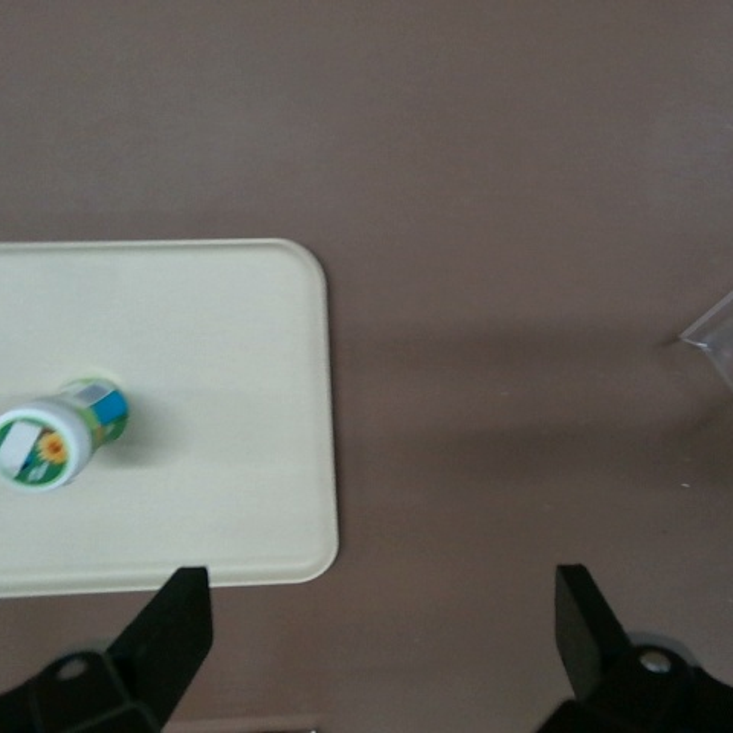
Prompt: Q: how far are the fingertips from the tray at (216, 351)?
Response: 317 mm in a straight line.

